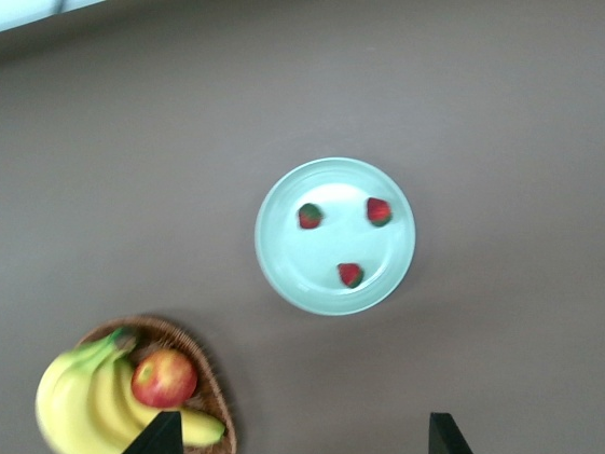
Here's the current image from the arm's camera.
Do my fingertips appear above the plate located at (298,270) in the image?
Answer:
No
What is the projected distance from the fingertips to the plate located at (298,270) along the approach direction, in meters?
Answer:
0.385 meters
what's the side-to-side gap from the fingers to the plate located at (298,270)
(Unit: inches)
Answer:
Left 1.4 inches
